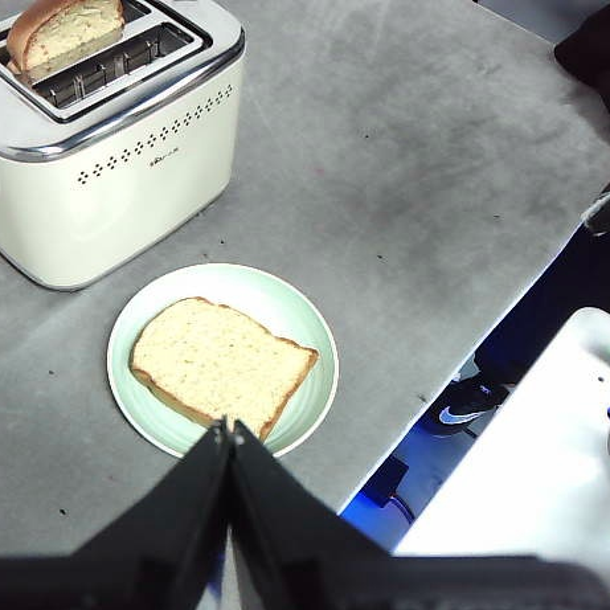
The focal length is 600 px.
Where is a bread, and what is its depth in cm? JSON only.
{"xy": [201, 356], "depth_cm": 53.4}
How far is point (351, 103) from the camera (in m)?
0.755
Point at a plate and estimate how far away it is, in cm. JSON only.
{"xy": [254, 291], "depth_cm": 58.2}
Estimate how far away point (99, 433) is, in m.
0.503
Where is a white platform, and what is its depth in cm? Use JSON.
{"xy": [540, 488], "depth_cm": 50.2}
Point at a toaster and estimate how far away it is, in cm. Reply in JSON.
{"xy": [87, 162], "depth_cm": 44.6}
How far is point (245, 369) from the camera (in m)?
0.533
